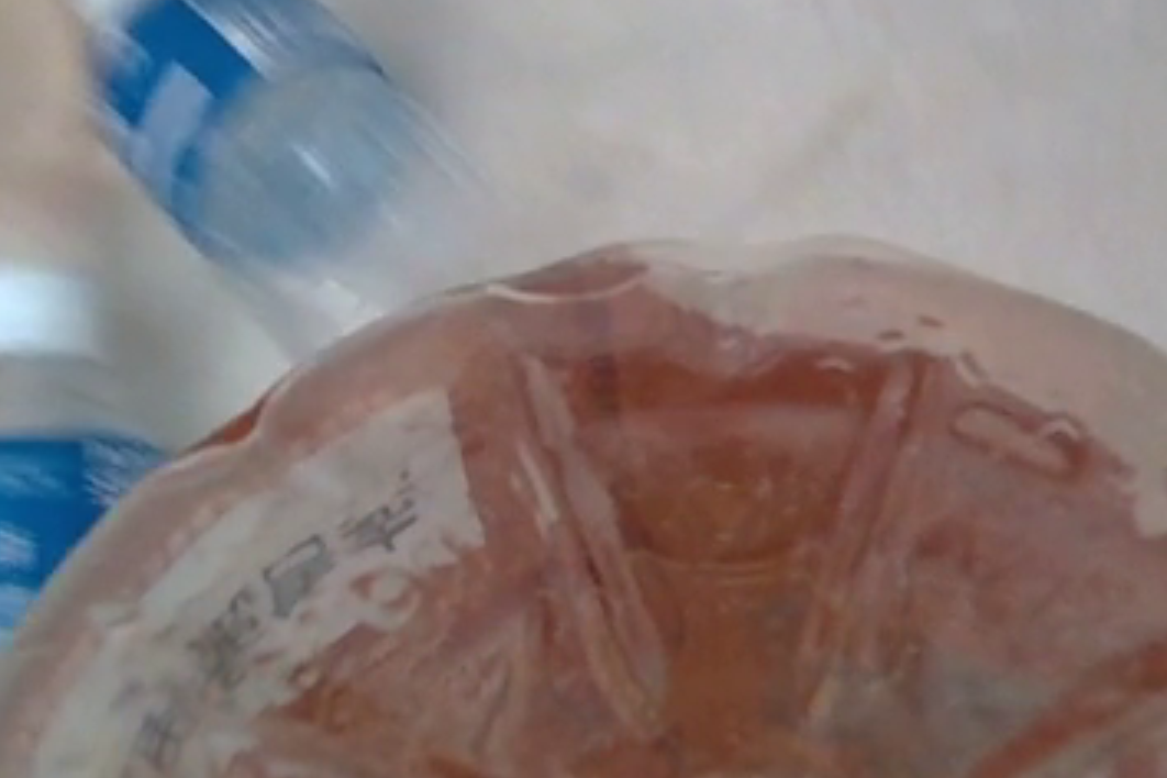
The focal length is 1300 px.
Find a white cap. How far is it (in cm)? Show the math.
Position in the image: (8, 308)
Edges: (22, 352), (25, 263)
Apparent span = √((25 - 22)² + (352 - 263)²) = 89 px
Actual span ≈ 2.2 cm
Distance = focal length × actual span / apparent span = 1300 × 2.2 / 89 = 32.1 cm
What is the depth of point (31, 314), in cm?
30.6
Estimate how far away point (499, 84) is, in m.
0.35
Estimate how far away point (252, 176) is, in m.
0.30
